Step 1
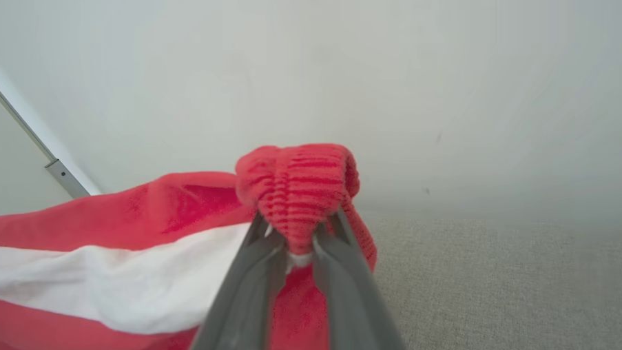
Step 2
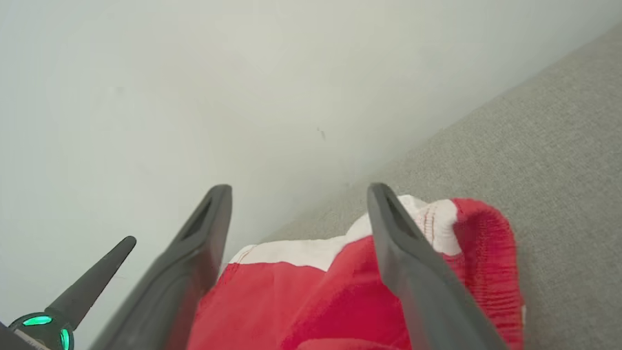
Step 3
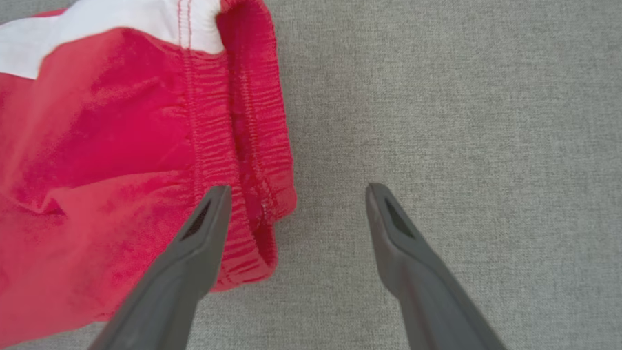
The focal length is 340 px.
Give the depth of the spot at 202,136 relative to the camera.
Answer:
5.0 inches
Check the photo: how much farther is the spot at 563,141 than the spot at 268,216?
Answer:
0.9 inches
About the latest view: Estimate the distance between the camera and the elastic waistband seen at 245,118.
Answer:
5.2 inches
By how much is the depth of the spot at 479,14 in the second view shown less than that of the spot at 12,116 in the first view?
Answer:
15.2 inches
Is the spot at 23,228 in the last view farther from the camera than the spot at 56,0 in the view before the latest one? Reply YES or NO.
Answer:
NO
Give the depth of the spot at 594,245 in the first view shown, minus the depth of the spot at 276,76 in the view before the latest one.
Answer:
-7.2 inches
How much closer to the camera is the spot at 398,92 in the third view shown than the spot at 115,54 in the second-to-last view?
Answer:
10.8 inches
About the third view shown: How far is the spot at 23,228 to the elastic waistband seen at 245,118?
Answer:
4.4 inches
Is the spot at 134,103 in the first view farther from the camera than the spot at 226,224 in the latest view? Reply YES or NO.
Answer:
YES
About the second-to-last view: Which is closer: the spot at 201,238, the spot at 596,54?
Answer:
The spot at 201,238
